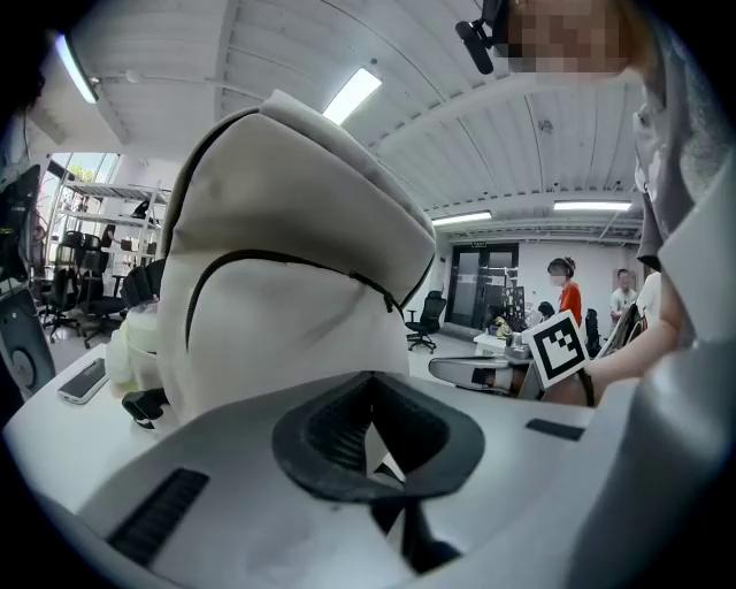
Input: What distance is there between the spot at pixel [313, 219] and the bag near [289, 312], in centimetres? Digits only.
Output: 7.8
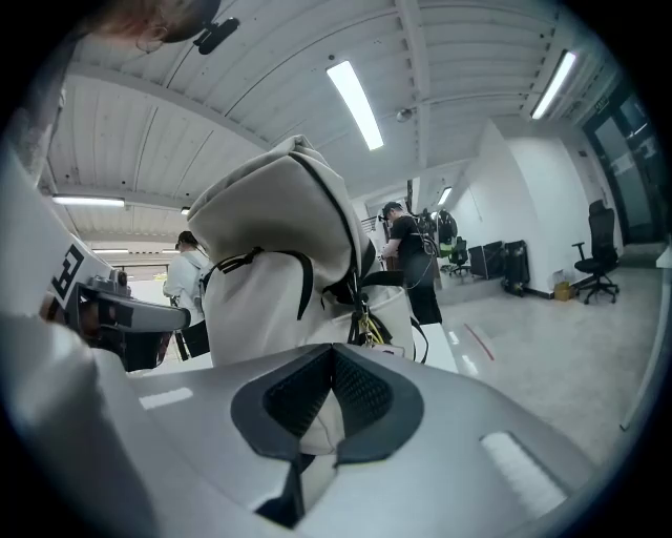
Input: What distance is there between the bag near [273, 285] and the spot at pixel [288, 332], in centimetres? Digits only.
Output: 5.2
